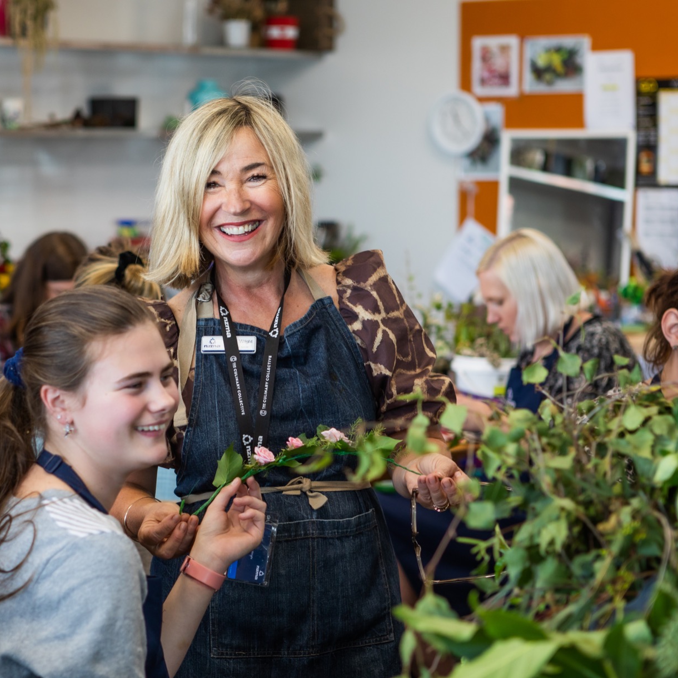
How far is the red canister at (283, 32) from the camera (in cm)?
650.4
